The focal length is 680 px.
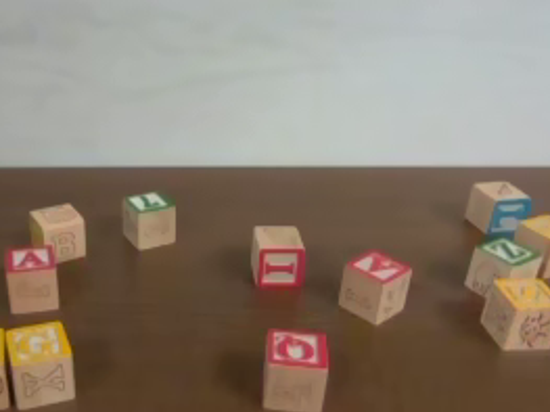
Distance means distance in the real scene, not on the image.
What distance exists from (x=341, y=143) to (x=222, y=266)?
222mm

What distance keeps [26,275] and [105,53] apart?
0.249 metres

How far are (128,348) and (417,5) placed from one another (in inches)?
15.41

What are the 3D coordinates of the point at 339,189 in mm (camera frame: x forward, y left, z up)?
(614, -53, 14)

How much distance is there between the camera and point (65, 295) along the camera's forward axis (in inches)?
16.94

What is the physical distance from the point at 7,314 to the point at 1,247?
0.088 meters

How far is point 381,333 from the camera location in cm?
42.8

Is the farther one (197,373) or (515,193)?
(515,193)

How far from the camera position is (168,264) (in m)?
0.476

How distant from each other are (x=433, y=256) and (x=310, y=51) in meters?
0.210

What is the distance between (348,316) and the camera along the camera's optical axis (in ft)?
1.447

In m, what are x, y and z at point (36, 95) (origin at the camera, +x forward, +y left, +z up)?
(0.584, 0.211, 0.099)

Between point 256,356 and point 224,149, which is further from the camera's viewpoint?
point 224,149

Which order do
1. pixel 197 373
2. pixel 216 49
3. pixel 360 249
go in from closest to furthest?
pixel 197 373 < pixel 360 249 < pixel 216 49

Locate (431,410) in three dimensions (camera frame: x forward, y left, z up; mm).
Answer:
(370, -81, -109)

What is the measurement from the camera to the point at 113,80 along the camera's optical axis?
591 millimetres

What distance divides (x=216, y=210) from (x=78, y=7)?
0.671ft

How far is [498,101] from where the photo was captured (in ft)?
2.178

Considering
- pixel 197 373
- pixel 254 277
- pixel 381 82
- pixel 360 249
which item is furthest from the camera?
pixel 381 82

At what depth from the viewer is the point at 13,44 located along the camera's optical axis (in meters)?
0.562

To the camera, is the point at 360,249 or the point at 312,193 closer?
the point at 360,249

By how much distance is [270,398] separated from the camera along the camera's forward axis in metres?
0.351

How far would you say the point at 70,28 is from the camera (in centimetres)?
56.4
